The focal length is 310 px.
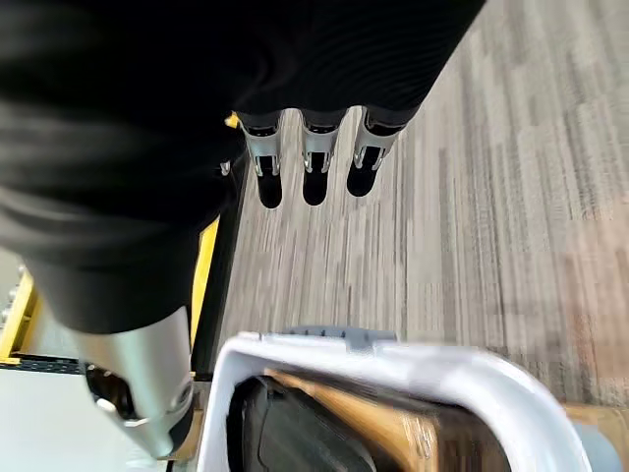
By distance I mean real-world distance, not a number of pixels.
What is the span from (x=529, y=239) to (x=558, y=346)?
16.9 centimetres

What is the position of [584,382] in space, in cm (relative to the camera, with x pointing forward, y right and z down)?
(41.0, 37.9, 17.4)

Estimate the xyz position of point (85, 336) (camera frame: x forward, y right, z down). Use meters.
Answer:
(0.065, -0.044, 0.018)

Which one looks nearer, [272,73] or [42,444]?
[272,73]

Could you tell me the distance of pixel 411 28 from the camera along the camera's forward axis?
0.062 m

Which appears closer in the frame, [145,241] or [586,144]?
[145,241]

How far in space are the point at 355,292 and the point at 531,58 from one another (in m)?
0.600

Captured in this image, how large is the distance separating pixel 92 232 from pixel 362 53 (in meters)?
0.063

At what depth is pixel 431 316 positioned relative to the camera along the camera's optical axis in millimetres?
609

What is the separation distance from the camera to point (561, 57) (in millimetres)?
547

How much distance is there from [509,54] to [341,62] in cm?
79.2

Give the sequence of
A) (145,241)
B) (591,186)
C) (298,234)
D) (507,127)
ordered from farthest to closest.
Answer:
(298,234) > (507,127) > (591,186) > (145,241)

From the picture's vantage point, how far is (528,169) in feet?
1.772

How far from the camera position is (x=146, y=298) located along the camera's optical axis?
6.2 cm

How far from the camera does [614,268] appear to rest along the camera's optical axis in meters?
0.417

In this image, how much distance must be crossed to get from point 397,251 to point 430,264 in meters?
0.095

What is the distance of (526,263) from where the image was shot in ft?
1.653

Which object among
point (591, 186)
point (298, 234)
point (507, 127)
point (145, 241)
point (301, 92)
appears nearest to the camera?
point (145, 241)

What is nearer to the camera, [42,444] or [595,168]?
[595,168]

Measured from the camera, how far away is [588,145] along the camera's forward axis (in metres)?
0.477

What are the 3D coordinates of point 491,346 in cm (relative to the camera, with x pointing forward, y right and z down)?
(50.9, 31.4, 15.6)

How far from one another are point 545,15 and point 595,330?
0.597 meters

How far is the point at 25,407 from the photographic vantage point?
120.5 cm
